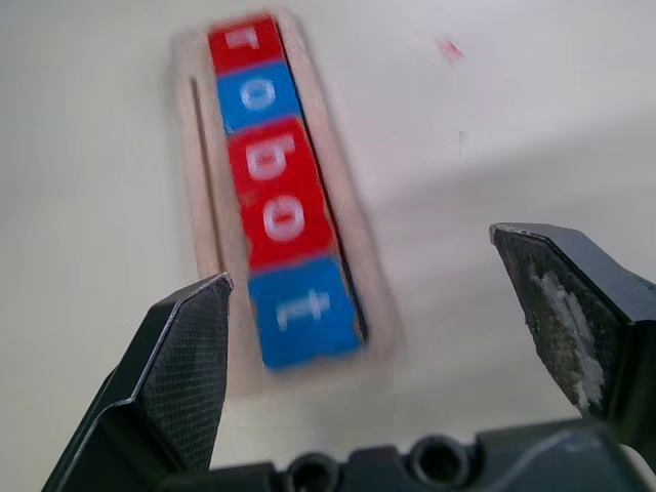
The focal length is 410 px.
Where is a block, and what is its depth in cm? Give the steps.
Location: (305, 318)
Edge pixels: (256, 323), (352, 301)
Size in the image = √((352 - 256)² + (323 - 301)²) = 98 px
True size ≈ 3.1 cm
Distance = focal length · true size / size in the image = 410 · 3.1 / 98 = 13.0 cm
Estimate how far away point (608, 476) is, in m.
0.041
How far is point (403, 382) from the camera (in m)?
0.122
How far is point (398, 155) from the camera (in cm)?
15.5
